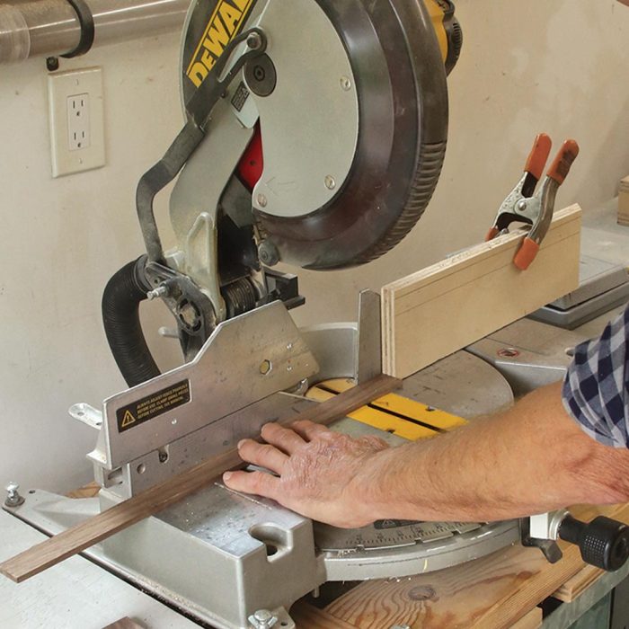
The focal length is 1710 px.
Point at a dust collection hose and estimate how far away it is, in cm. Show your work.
Position in the image: (128, 323)
Edges: (123, 266), (134, 385)
Span in pixels = √((134 − 123)² + (385 − 266)²) = 120 px
True span ≈ 13.2 cm
Depth = focal length × true span ÷ span in pixels = 1710 × 13.2 ÷ 120 = 188.1 cm
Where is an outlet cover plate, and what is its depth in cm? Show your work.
Position in the image: (62, 120)
Edges: (75, 172), (76, 70)
Span in pixels = √((76 − 75)² + (172 − 70)²) = 102 px
True span ≈ 11.7 cm
Depth = focal length × true span ÷ span in pixels = 1710 × 11.7 ÷ 102 = 196.1 cm
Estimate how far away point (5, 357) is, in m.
1.98
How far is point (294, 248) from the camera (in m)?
1.68
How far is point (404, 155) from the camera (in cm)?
156.4
